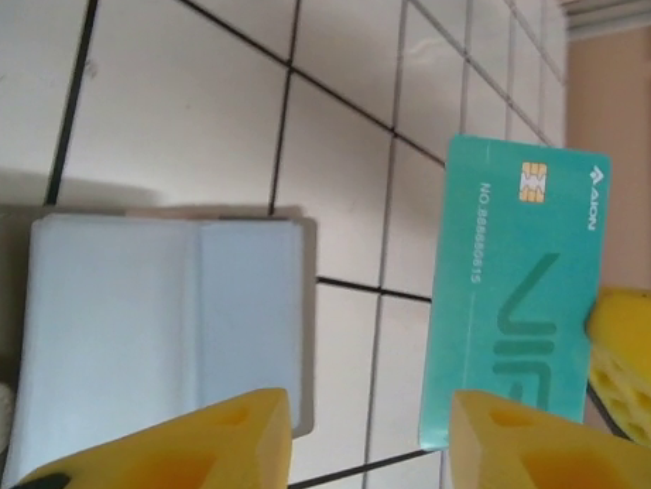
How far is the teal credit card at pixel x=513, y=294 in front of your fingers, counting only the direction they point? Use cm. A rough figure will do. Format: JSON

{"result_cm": 6}

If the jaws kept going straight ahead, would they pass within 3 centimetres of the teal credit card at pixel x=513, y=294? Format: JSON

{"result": false}

